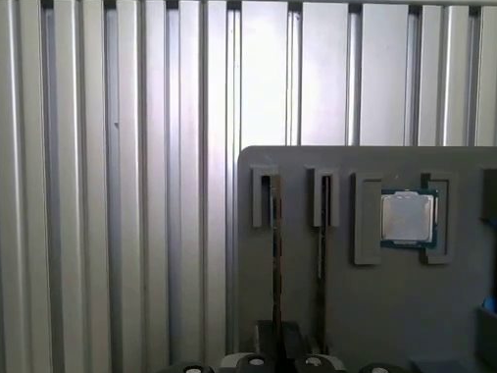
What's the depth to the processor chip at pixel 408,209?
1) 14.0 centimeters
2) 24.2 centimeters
2
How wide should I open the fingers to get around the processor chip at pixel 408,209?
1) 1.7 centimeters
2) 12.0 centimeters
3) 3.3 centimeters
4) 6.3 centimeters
3
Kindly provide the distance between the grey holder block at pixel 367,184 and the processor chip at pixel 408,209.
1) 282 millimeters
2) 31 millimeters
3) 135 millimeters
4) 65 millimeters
2
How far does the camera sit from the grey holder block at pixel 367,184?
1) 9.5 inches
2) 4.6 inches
1
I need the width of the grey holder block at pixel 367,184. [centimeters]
1.6 centimeters
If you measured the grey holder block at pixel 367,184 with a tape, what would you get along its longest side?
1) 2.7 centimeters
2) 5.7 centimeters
2
